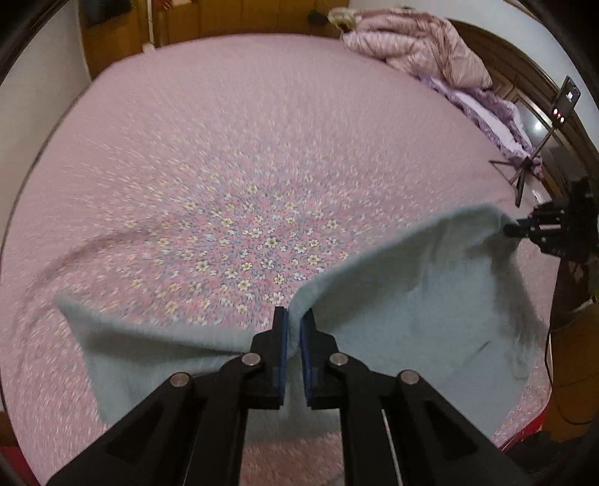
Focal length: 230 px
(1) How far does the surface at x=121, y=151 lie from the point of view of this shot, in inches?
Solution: That's 9.8 inches.
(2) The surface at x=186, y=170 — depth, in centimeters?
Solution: The depth is 24.2 centimeters.
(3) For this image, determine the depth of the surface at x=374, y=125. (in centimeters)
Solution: Its depth is about 35.0 centimeters.
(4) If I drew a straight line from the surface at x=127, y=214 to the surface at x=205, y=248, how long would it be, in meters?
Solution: Estimated: 0.108 meters.
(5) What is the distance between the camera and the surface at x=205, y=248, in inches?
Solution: 8.0 inches or so.
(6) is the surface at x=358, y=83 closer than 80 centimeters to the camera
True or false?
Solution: True.
